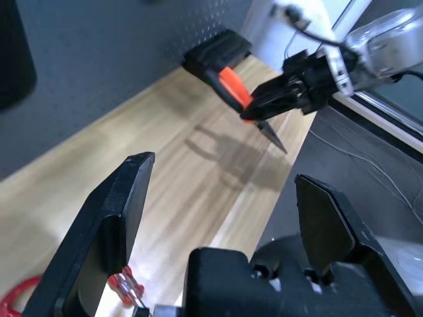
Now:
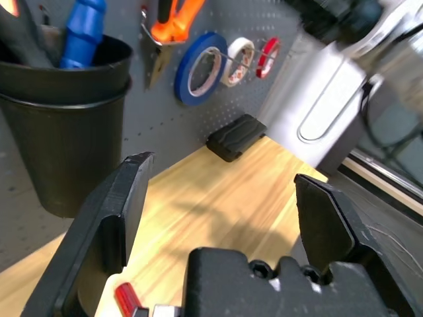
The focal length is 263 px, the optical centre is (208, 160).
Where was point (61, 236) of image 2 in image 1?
[4, 179]
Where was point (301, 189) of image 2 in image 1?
on the gripper
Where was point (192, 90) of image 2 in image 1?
out of view
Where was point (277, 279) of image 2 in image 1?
on the gripper
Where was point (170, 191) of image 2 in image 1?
[145, 121]
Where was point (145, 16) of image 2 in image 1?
out of view
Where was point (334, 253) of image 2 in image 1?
on the gripper
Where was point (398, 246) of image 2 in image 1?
[377, 170]
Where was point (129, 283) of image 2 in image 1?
hidden
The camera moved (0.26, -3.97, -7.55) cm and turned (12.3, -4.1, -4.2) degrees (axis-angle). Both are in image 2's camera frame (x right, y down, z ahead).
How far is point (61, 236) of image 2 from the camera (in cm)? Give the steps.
In image 1: (4, 179)
Lens distortion: small
Without the rotation = (4, 179) rotated by (-12.3, 4.1, 4.2) degrees = (24, 221)
Disparity in x = 24 - 61 = -37 px
Pixels from centre = 24 - 208 = -184 px
Depth = (focal length * move right - pixels from centre * move ahead) / disparity = (263 * 0.26 - (-184) * (-7.55)) / (-37) = (68.38 - 1389.2) / (-37) = -1320.82 / (-37) = 35.7 cm
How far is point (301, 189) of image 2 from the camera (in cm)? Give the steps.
In image 1: it moves with the camera, so can't triangulate
Depth: about 11.6 cm
